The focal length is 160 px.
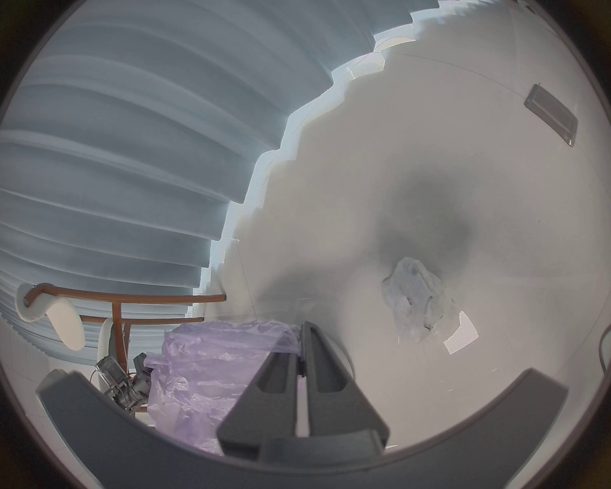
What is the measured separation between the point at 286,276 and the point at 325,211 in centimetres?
16.7

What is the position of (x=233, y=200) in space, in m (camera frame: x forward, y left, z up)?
(0.495, 0.230, 0.148)

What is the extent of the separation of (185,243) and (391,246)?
714 millimetres

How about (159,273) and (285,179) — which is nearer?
(285,179)

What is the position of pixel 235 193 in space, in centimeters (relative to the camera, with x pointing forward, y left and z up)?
(48.4, 21.9, 16.9)

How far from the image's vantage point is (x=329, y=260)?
0.994 ft

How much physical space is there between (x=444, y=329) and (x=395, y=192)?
0.683 feet

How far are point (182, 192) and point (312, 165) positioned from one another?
43.8 centimetres

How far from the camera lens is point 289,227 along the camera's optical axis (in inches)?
15.16

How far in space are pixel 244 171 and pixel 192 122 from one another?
8.46 inches

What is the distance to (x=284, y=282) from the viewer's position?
0.372 meters

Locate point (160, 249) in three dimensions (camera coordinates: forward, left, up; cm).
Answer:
(51.5, 55.9, -1.2)

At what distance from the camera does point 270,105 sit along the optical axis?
0.360m

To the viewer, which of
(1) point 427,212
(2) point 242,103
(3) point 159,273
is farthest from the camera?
(3) point 159,273

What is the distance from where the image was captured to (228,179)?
0.451 metres

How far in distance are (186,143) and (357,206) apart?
460 mm

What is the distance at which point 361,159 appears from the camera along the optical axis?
0.278m

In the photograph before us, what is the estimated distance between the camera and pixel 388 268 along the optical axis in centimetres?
23.1

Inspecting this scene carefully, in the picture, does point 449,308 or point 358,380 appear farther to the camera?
point 358,380

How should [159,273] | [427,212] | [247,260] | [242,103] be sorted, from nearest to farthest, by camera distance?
1. [427,212]
2. [242,103]
3. [247,260]
4. [159,273]

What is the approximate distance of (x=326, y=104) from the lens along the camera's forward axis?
35.9 centimetres

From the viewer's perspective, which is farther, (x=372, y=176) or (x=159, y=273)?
(x=159, y=273)

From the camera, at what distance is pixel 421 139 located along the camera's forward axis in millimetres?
203
